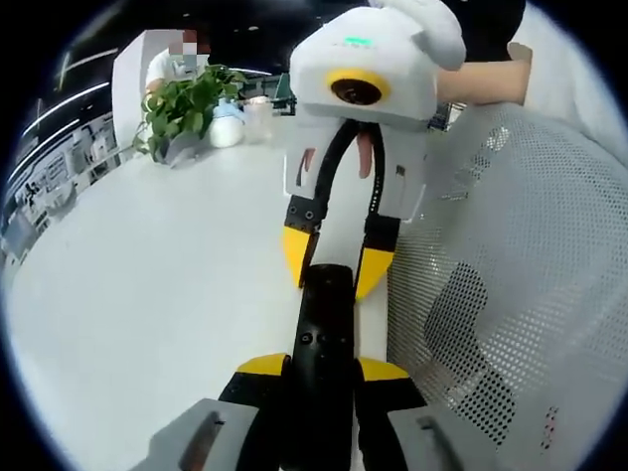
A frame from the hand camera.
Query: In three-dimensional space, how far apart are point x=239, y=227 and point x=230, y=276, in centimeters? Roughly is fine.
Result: Approximately 8cm.
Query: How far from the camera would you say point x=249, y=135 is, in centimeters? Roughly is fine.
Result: About 54cm.
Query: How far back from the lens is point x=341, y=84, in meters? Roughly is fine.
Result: It's 0.07m away.
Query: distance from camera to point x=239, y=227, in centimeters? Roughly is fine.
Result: Somewhere near 23cm.
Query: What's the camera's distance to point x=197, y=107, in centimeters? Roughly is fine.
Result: Looks like 44cm.
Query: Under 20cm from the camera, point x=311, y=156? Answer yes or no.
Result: yes
